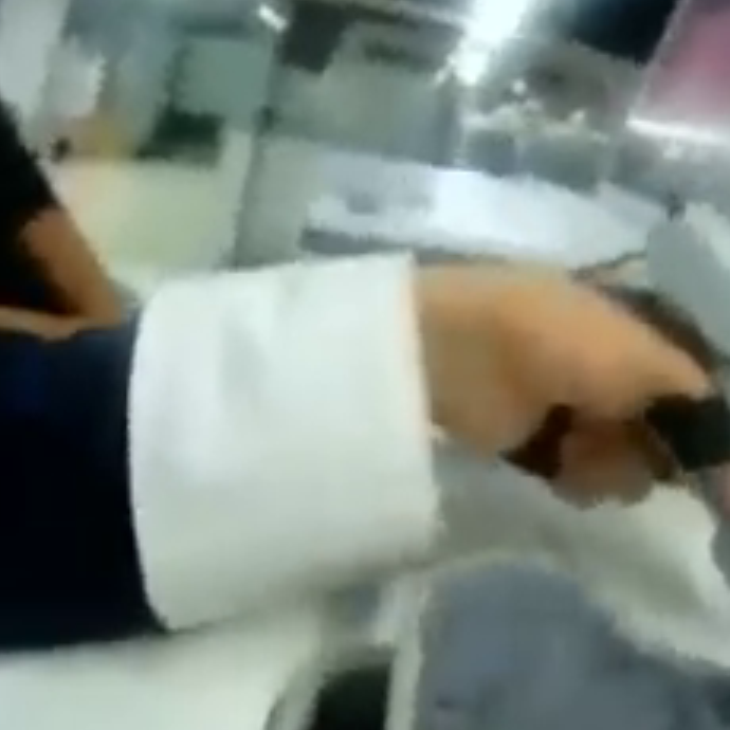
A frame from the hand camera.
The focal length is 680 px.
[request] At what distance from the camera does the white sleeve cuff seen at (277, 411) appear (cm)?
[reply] 17.8
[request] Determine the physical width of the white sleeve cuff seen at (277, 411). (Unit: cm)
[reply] 8.1
